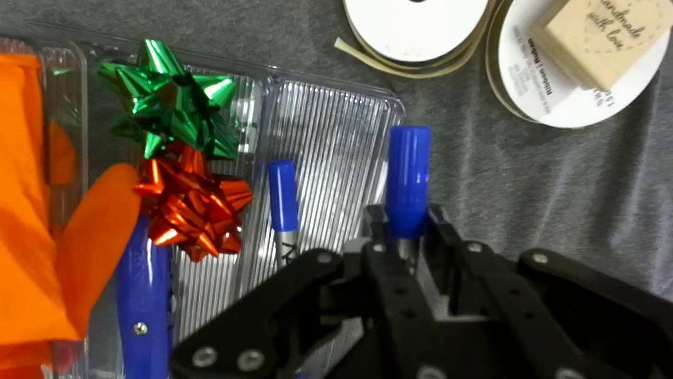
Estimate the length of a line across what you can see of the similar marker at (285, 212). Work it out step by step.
True span ≈ 1.8 cm
Edges: (270, 214), (298, 212)
Span in pixels = √((298 − 270)² + (214 − 212)²) = 28 px
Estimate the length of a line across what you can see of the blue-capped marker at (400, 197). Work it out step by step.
True span ≈ 1.7 cm
Edges: (386, 196), (427, 199)
Span in pixels = √((427 − 386)² + (199 − 196)²) = 41 px
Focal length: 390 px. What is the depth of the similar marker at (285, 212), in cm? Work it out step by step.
Depth = focal length × true span / span in pixels = 390 × 1.8 / 28 = 25.1 cm
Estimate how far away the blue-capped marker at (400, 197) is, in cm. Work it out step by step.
Depth = focal length × true span / span in pixels = 390 × 1.7 / 41 = 16.2 cm
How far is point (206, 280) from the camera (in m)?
0.264
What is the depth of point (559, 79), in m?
0.225
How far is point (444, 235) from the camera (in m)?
0.141
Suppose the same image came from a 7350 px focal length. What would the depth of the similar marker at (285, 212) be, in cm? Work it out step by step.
Depth = focal length × true span / span in pixels = 7350 × 1.8 / 28 = 472.5 cm
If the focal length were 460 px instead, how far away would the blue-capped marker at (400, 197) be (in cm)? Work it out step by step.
Depth = focal length × true span / span in pixels = 460 × 1.7 / 41 = 19.1 cm
